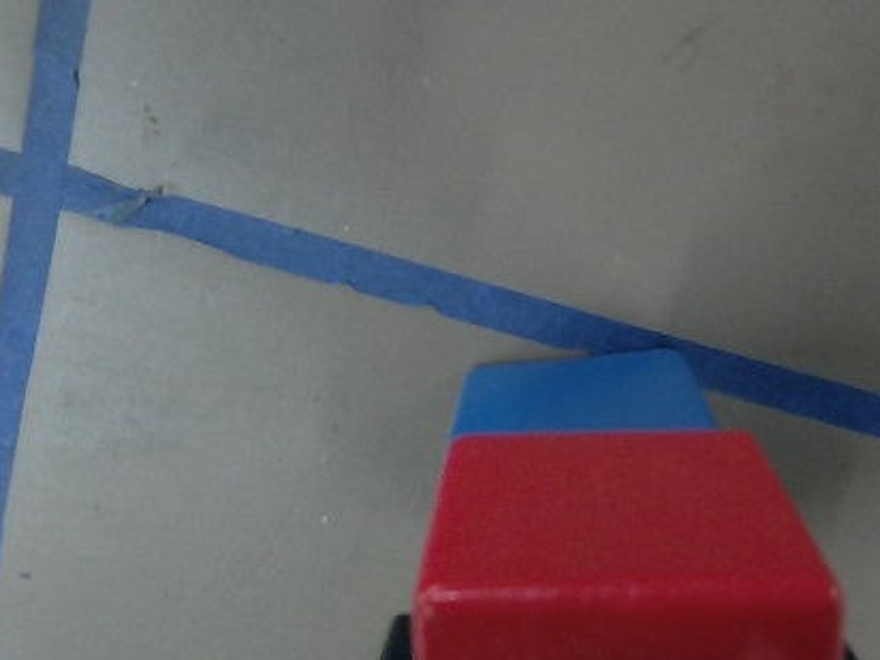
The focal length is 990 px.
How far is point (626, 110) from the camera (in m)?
0.20
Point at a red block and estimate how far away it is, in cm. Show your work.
Position in the image: (626, 633)
Edges: (415, 625), (840, 625)
Size in the image = 840 - 415 = 425 px
Actual size ≈ 5.0 cm
Depth = focal length × actual size / size in the image = 990 × 5.0 / 425 = 11.6 cm
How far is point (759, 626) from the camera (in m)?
0.12
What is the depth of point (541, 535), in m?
0.13
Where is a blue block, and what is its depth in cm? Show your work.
Position in the image: (646, 391)
Edges: (463, 396), (700, 389)
Size in the image = √((700 - 463)² + (396 - 389)²) = 237 px
Actual size ≈ 4.8 cm
Depth = focal length × actual size / size in the image = 990 × 4.8 / 237 = 20.1 cm
